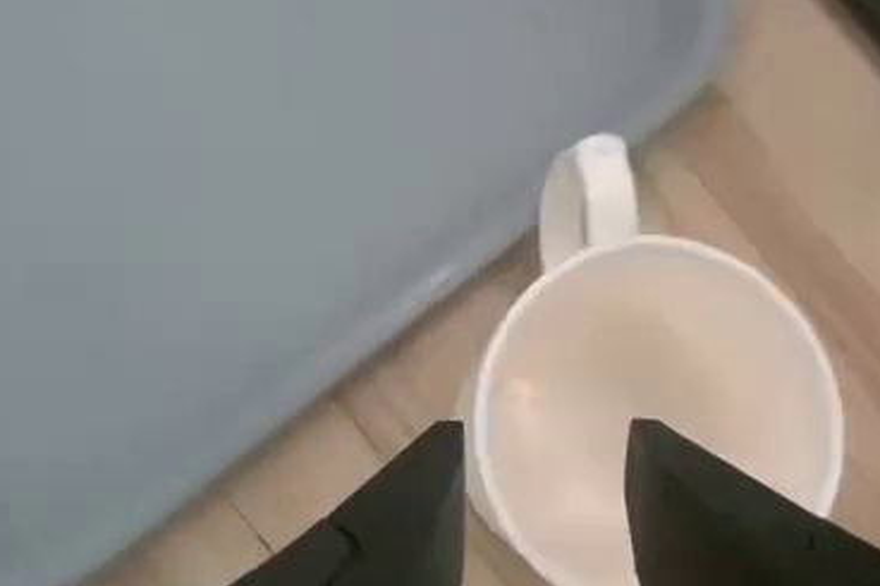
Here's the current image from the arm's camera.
Question: In its own camera frame, must the tool tip rise or drop to point straight at the tray at pixel (137, 127)?
Answer: up

Question: How far forward is the white mug at pixel (694, 326), measured from the fingertips along where the gripper points, in centimeters? A rough figure will do. Just the number.
Answer: 10

Question: What's the depth to the tray at pixel (137, 127), in centimeters? A rough figure will do. Just the number.
Answer: 26

